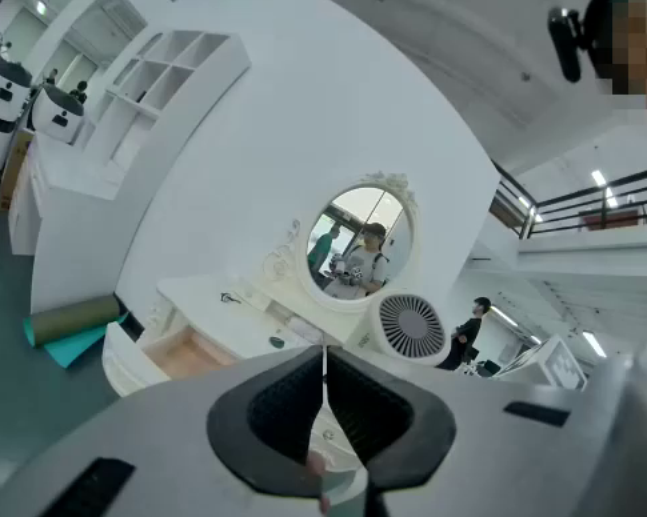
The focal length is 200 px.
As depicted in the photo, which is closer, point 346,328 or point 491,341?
point 346,328

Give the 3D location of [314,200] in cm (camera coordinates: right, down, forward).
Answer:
(-4.4, -27.6, 93.1)

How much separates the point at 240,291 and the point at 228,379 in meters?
0.791

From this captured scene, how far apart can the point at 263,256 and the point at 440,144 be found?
108.9 cm

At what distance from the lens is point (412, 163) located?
2.954 feet

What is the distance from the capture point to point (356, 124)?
91.5 cm

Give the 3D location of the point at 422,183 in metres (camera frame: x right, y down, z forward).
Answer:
(0.487, -0.368, 0.898)

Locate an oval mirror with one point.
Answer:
(360, 243)

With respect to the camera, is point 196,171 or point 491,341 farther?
point 491,341

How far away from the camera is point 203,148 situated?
38.25 inches

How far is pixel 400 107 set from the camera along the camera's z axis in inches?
35.47

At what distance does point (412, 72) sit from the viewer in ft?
2.938

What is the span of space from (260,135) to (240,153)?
0.149 m

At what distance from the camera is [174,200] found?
980 mm

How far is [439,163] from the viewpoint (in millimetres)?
894

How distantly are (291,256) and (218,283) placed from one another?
34.0 cm

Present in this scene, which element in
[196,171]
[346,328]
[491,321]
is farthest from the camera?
[491,321]

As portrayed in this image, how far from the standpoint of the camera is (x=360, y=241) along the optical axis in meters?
0.964
